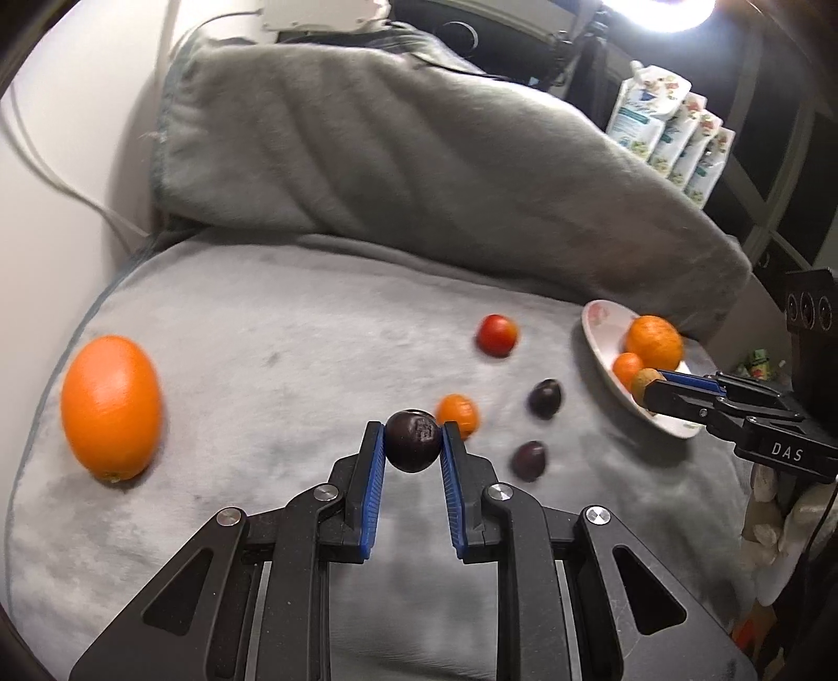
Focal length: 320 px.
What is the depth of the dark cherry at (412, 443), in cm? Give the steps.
Actual span ≈ 2.3 cm
Endpoints: (412, 409), (412, 472)
Span in pixels = 472 - 409 = 63 px
Distance from the camera = focal length * actual span / span in pixels = 320 * 2.3 / 63 = 11.7 cm
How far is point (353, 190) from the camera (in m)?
0.25
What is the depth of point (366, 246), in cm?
29.5
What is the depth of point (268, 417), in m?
0.17
